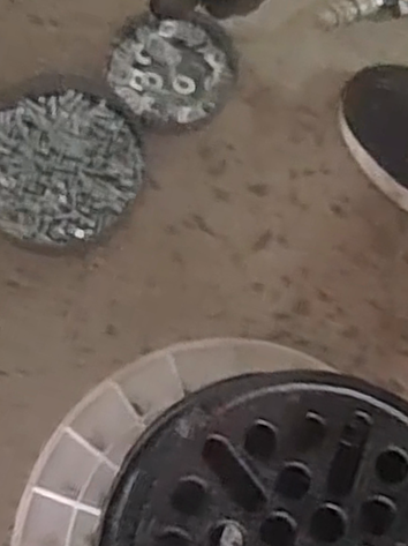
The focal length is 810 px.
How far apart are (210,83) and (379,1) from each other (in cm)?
15.8

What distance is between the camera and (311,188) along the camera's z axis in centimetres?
64.8

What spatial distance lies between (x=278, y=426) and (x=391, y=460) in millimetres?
43

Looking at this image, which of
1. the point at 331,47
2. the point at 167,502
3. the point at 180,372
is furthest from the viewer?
the point at 331,47

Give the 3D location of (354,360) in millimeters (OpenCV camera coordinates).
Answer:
(113, 65, 624)

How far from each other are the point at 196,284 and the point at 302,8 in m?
0.26

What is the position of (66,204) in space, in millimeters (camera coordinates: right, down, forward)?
(-105, -52, 614)

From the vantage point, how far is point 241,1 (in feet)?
1.75

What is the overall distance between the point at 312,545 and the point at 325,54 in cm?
47.0

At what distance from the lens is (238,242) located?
63.1cm

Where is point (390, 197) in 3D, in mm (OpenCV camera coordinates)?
(146, -59, 636)

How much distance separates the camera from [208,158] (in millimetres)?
648

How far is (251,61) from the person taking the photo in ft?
2.19

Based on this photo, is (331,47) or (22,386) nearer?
(22,386)

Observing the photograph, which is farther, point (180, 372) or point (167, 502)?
point (180, 372)

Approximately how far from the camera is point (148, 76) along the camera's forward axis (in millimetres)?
651

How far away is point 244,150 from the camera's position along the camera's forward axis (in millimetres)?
651

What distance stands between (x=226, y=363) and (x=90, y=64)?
1.140 feet

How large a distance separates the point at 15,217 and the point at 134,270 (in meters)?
0.10

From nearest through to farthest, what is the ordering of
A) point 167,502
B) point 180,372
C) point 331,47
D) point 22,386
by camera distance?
1. point 167,502
2. point 180,372
3. point 22,386
4. point 331,47

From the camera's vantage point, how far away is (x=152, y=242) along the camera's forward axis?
0.63 metres

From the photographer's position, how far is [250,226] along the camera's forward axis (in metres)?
0.64

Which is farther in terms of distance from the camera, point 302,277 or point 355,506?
point 302,277
